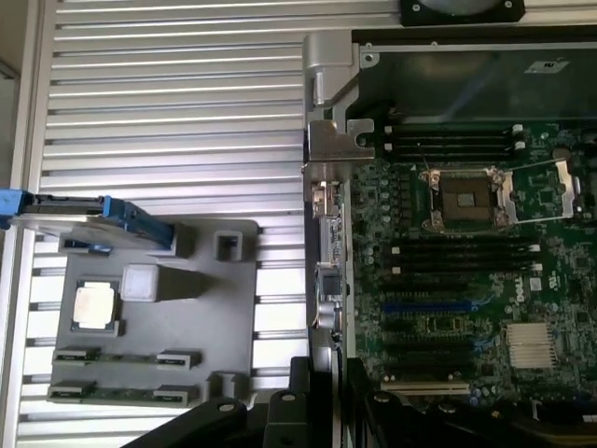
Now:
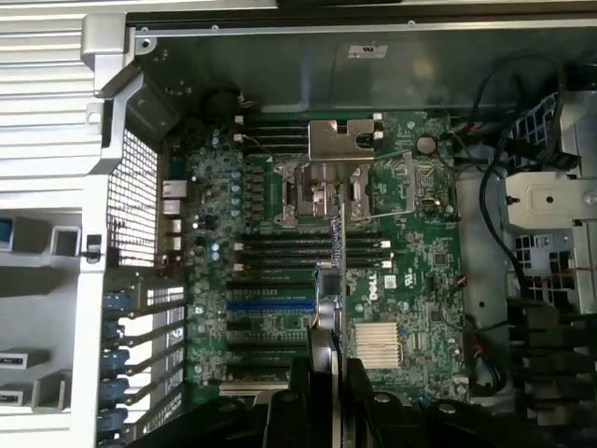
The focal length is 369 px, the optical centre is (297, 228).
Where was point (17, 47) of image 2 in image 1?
[156, 61]
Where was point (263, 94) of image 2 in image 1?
[414, 106]
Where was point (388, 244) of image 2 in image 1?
[537, 247]
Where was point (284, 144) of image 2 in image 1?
[427, 153]
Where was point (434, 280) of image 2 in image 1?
[577, 282]
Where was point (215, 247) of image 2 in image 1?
[369, 252]
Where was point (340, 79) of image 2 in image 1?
[500, 93]
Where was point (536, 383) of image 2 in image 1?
out of view
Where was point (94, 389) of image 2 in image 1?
hidden
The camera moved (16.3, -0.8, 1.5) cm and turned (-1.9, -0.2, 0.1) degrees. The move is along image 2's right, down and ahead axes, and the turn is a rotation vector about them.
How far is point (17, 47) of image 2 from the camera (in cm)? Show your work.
In image 1: (156, 61)
Lens distortion: small
Without the rotation = (156, 61) rotated by (1.9, 0.2, -0.1) degrees = (155, 47)
Disparity in x = 155 - 17 = 138 px
Pixels from centre = 155 - 297 = -142 px
Depth = (focal length · move right - pixels from centre · move ahead) / disparity = (369 · 16.3 - (-142) · 1.5) / 138 = (6014.7 - (-213)) / 138 = 6227.7 / 138 = 45.1 cm
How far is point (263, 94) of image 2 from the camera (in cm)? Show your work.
In image 1: (414, 106)
Lens distortion: small
Without the rotation = (414, 106) rotated by (1.9, 0.2, -0.1) degrees = (417, 92)
Disparity in x = 417 - 263 = 154 px
Pixels from centre = 417 - 297 = 120 px
Depth = (focal length · move right - pixels from centre · move ahead) / disparity = (369 · 16.3 - 120 · 1.5) / 154 = (6014.7 - 180) / 154 = 5834.7 / 154 = 37.9 cm
